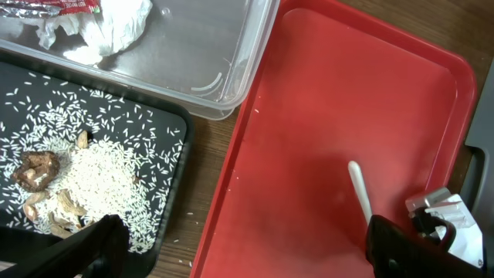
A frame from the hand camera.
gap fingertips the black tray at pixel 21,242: 29.2 centimeters
